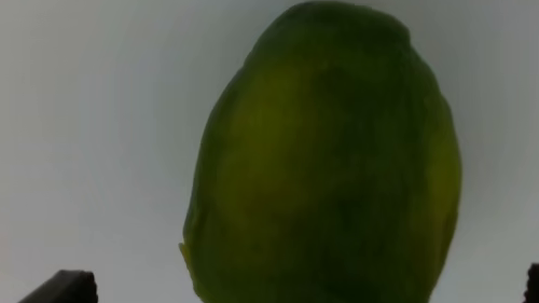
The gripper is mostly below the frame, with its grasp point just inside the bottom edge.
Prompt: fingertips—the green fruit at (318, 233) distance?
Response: 0.013 meters

